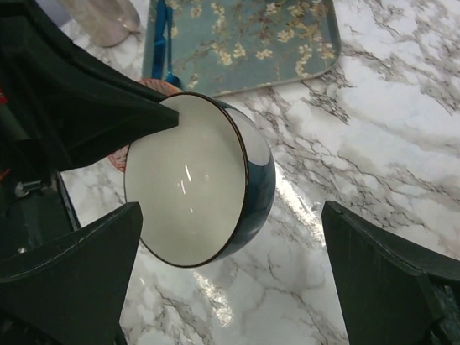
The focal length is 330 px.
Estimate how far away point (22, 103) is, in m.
0.15
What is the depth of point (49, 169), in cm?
19.7
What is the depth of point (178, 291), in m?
0.40
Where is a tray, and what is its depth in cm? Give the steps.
Pixel: (240, 39)
Endpoints: (146, 42), (333, 7)
Size in pixels = √((333 - 146)² + (42 - 7)²) = 190 px
Real size ≈ 30.8 cm
Distance = focal length · real size / size in pixels = 330 · 30.8 / 190 = 53.5 cm
